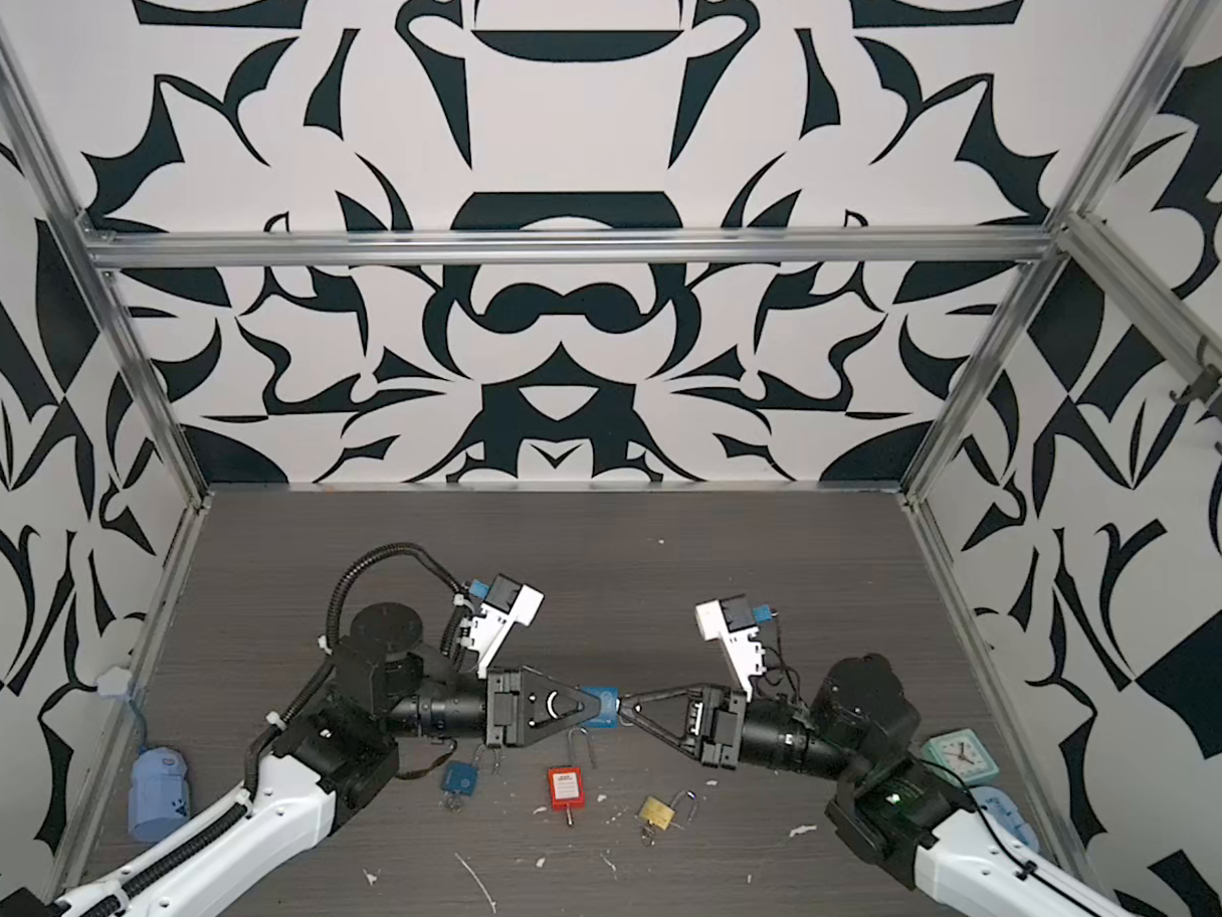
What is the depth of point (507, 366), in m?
1.12
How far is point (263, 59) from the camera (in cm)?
80.3
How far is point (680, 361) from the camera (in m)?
1.12
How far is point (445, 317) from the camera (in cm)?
105.8
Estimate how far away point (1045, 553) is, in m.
0.99
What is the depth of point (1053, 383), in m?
0.97
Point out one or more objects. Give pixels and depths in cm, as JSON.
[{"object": "brass padlock", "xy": [660, 813], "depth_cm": 89.8}, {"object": "red safety padlock", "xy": [566, 786], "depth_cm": 89.8}]
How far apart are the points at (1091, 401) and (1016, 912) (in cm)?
68.4
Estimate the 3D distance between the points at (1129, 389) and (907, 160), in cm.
36.2
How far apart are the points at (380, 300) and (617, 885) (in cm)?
80.0
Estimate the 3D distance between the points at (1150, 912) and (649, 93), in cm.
103.8
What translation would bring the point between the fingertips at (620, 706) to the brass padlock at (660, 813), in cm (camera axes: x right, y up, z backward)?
7.6, -16.6, -22.0
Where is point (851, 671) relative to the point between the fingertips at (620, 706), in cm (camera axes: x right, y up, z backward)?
16.6, 4.4, 9.2
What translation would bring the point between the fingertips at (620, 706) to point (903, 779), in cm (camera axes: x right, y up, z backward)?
21.6, -4.5, 7.3
